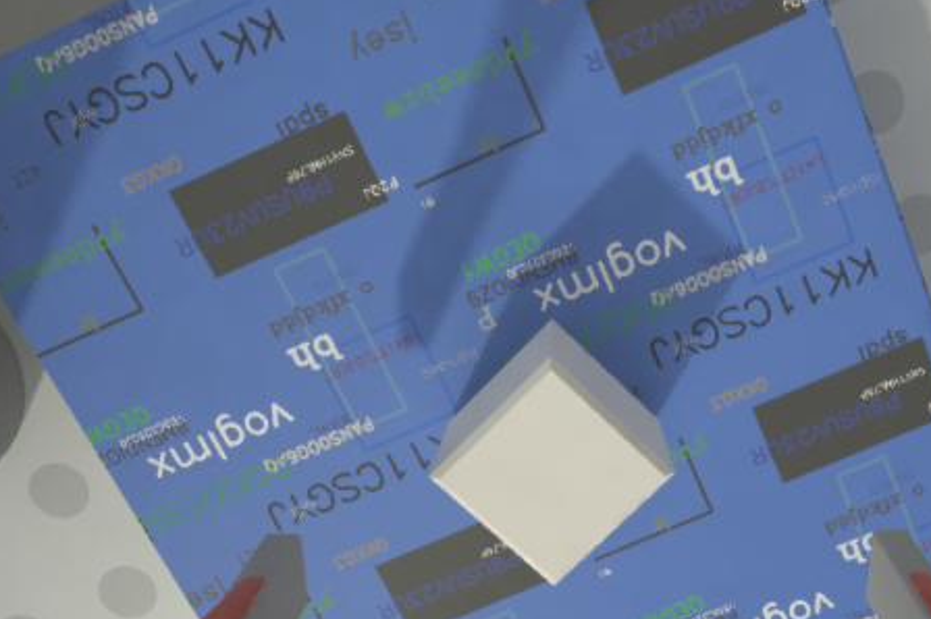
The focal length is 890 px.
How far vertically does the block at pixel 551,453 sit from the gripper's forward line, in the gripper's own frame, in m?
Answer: up 0.018
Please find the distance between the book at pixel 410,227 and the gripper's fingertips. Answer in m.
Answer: 0.068
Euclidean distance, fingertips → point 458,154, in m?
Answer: 0.075
